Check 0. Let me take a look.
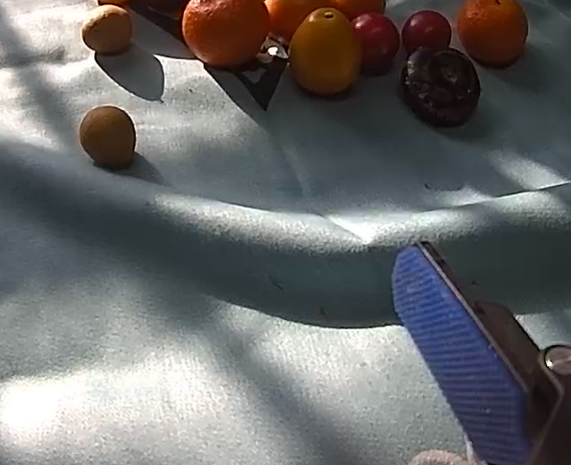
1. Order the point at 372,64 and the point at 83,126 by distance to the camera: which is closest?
point at 83,126
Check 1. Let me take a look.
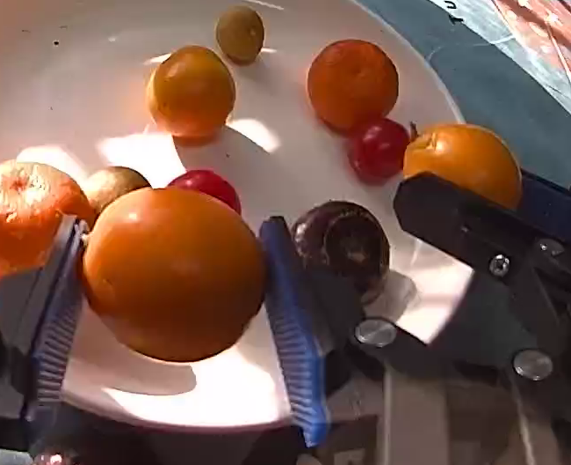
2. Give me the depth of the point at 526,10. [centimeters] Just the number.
38.9
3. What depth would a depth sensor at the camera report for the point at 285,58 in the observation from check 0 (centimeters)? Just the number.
28.8
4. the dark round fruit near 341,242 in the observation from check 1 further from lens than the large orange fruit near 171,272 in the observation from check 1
Yes.
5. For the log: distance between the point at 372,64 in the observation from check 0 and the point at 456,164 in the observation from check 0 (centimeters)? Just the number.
7.2
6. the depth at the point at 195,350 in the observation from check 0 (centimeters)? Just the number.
18.9
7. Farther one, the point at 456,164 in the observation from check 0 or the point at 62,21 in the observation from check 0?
point at 62,21 in the observation from check 0
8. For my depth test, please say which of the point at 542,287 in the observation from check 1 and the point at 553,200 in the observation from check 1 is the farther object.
point at 553,200 in the observation from check 1
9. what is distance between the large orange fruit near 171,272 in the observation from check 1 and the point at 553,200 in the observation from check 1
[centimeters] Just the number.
12.5
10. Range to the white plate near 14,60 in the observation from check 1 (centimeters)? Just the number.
22.3
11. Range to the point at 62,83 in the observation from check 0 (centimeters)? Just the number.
26.0
